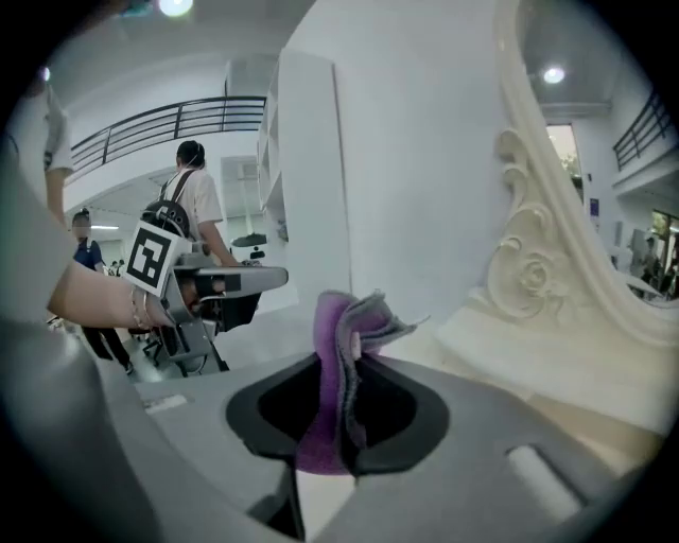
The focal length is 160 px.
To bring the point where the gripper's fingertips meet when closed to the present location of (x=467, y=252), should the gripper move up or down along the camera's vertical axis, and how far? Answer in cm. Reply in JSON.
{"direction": "up", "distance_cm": 9.4}

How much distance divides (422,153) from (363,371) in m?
0.466

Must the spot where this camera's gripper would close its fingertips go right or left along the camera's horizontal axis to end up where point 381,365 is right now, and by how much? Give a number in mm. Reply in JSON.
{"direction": "right", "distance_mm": 30}

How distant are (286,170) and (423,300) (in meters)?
0.624

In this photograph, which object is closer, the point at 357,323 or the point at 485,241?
the point at 357,323

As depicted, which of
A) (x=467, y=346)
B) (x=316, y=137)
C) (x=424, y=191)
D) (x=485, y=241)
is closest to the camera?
(x=467, y=346)

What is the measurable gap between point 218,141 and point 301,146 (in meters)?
2.600

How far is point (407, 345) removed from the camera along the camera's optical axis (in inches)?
13.31

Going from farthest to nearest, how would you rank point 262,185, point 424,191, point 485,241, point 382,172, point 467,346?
point 262,185, point 382,172, point 424,191, point 485,241, point 467,346

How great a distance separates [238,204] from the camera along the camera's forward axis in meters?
2.844

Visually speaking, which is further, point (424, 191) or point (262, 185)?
point (262, 185)

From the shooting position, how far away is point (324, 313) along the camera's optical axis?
0.104 meters

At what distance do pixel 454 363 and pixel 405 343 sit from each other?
0.481ft

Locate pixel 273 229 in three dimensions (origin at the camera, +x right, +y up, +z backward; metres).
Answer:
(-0.478, 0.297, -1.058)

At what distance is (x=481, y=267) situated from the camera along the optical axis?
10.81 inches

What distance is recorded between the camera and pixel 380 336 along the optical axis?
0.104 meters

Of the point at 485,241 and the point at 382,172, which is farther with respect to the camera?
the point at 382,172

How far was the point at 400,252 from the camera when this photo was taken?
46.3 centimetres

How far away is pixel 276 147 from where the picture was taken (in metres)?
0.681

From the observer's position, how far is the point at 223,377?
5.7 cm

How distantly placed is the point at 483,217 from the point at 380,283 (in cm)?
37.9

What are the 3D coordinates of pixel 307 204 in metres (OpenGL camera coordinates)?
(-0.127, 0.253, -0.567)

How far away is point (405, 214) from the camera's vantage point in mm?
418

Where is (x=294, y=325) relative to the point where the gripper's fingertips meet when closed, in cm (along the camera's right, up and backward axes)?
(-18.6, -16.7, -52.3)

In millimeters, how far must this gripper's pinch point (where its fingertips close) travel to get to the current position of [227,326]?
181

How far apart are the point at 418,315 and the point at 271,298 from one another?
581 mm

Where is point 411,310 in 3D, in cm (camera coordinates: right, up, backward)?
(21.6, -11.9, -46.5)
